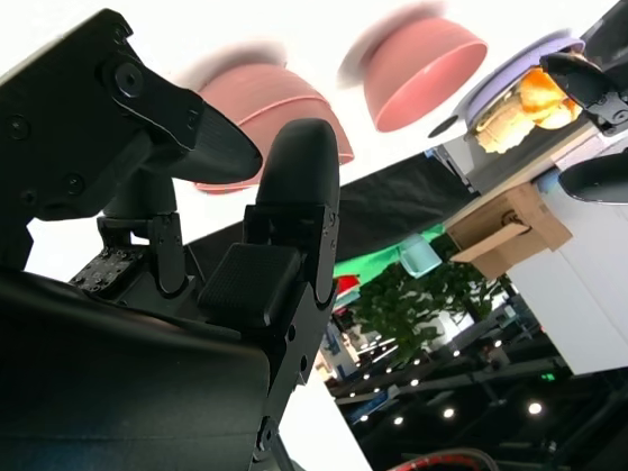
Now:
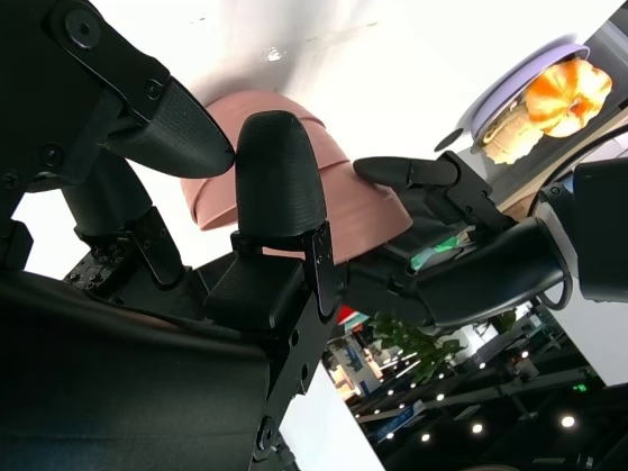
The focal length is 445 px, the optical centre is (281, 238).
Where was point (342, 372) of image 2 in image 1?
[320, 356]
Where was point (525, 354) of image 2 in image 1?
[498, 343]
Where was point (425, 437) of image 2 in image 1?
[398, 421]
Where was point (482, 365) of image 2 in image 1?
[456, 353]
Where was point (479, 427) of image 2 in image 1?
[450, 412]
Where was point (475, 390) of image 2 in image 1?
[448, 377]
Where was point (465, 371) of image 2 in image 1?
[440, 358]
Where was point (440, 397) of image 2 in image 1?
[415, 382]
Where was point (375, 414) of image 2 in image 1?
[351, 397]
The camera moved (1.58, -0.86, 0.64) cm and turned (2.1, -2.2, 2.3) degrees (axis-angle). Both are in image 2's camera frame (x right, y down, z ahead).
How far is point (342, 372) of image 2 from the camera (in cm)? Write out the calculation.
Match in image 1: (320, 356)
Lens distortion: small
Without the rotation = (320, 356) rotated by (-2.1, 2.2, -2.3) degrees = (343, 372)
Parallax in x = 343 - 342 = 1 px, too small to triangulate
Depth by eye ≈ 578.7 cm
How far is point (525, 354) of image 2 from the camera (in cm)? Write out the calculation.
Match in image 1: (498, 343)
Lens distortion: small
Without the rotation = (498, 343) rotated by (-2.1, 2.2, -2.3) degrees = (526, 353)
Parallax in x = 526 - 525 = 1 px, too small to triangulate
Depth by eye ≈ 473.1 cm
